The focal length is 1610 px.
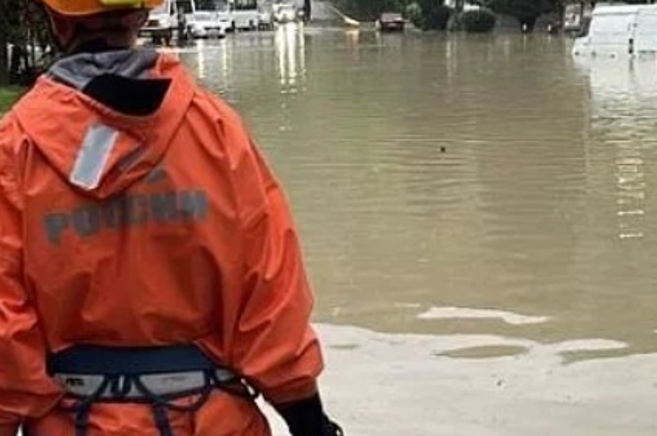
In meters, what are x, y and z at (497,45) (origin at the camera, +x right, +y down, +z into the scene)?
(6.38, -6.52, 60.41)

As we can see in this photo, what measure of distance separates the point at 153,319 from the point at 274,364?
258 millimetres

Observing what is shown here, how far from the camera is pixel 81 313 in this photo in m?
3.15

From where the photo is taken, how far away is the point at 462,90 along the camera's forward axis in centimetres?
3263

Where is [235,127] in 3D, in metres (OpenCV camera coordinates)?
(-0.19, -0.19, 3.29)

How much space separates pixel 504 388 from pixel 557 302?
234 centimetres

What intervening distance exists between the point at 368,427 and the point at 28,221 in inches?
189

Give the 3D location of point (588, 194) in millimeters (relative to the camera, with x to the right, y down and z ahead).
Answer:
(2573, -236, 15867)

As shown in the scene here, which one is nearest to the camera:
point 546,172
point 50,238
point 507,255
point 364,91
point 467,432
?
point 50,238

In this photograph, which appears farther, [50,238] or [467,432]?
[467,432]

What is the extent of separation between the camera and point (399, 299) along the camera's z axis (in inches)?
430

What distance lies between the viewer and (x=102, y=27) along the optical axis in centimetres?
333

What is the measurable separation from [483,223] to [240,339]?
10954 millimetres

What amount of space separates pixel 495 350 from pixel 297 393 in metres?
6.14

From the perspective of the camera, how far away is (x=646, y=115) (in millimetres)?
25604

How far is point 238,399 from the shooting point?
327 centimetres

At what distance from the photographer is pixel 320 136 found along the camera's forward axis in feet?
73.5

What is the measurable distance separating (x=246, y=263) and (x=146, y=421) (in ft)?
1.19

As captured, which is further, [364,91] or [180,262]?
[364,91]

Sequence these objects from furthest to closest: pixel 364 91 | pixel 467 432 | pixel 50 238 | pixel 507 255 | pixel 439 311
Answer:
pixel 364 91
pixel 507 255
pixel 439 311
pixel 467 432
pixel 50 238

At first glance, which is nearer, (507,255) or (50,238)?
(50,238)

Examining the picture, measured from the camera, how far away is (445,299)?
10.9 m

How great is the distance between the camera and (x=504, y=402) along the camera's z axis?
815 centimetres
